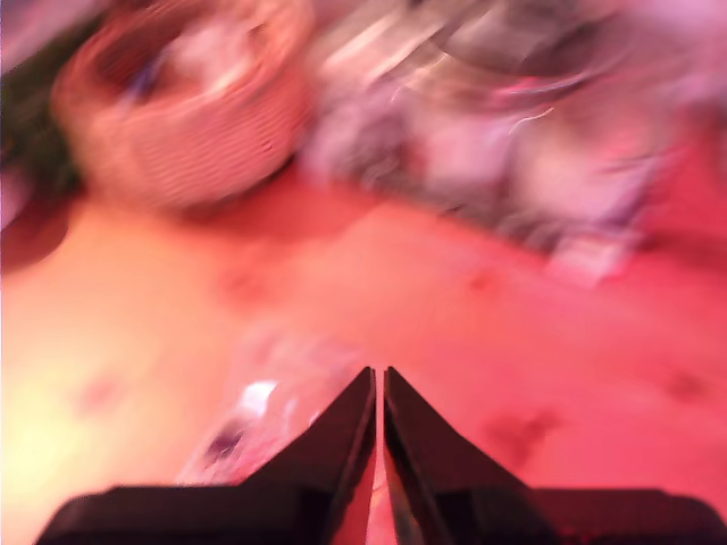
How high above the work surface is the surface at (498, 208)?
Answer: Around 4.8 centimetres
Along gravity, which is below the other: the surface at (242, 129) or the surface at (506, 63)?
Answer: The surface at (242, 129)
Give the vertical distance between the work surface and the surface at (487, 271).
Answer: Around 0.0 centimetres
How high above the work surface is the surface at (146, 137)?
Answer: Around 11.2 centimetres
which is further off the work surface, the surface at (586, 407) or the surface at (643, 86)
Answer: The surface at (643, 86)
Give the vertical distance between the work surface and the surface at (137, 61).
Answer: Around 9.6 centimetres
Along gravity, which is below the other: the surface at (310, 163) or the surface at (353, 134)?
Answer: The surface at (310, 163)
